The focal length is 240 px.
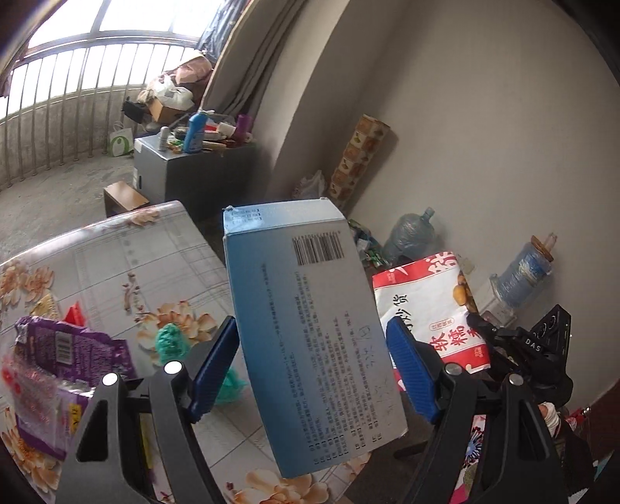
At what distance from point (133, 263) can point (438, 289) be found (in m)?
0.456

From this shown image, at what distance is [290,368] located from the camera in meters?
0.098

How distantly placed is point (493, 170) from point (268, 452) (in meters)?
1.660

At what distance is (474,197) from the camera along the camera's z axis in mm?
1207

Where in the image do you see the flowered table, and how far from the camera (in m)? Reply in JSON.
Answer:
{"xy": [116, 256], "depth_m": 0.302}

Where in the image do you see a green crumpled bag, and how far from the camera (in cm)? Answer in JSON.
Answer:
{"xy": [171, 341], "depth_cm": 21.4}

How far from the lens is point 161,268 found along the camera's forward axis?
13.08 inches

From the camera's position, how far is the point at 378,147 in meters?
1.365

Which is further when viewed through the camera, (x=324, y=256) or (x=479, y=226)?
(x=479, y=226)

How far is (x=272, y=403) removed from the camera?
0.091 metres

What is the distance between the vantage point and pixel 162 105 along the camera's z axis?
98.2 centimetres

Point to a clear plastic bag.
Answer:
[23, 388]

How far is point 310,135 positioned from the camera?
51.01 inches

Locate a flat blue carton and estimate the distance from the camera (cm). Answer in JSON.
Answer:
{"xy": [306, 330], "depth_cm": 10.6}

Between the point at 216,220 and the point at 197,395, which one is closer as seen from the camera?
the point at 197,395

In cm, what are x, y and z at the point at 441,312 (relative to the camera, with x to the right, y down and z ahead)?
(16.4, 6.4, 26.1)

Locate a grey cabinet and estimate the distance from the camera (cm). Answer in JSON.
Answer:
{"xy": [186, 171], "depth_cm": 86.7}

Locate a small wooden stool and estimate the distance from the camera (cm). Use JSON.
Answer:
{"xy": [124, 198], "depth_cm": 81.0}

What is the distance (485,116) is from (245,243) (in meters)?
1.647

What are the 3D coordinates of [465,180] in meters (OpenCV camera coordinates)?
(0.980, -0.509, 1.203)

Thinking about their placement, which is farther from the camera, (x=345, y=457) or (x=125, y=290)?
(x=125, y=290)

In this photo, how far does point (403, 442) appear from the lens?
67.3cm

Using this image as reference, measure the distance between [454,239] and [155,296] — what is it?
5.335 ft
